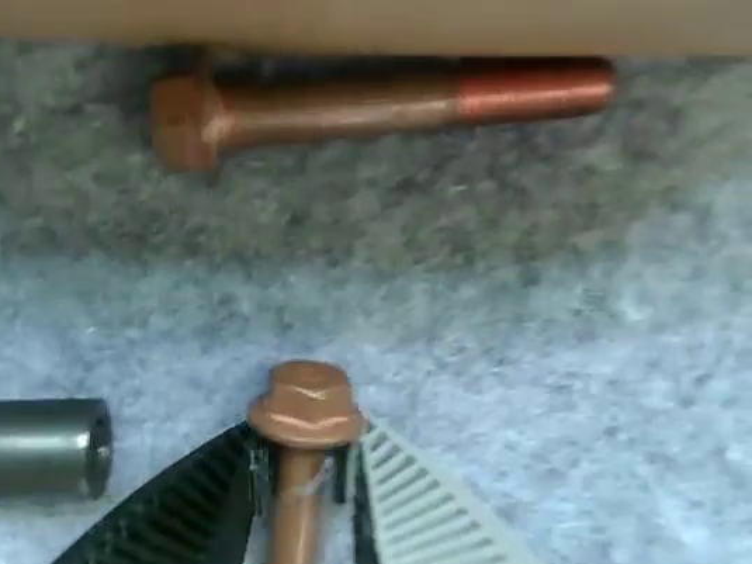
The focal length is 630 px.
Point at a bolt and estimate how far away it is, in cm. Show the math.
Pixel: (204, 118)
Edge pixels: (152, 128), (606, 61)
Size in the image = √((606 - 152)² + (128 - 61)²) = 459 px
Actual size ≈ 7.2 cm
Distance = focal length · actual size / size in the image = 630 · 7.2 / 459 = 9.9 cm
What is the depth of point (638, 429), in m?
0.123
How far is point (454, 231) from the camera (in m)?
0.113
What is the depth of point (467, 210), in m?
0.112
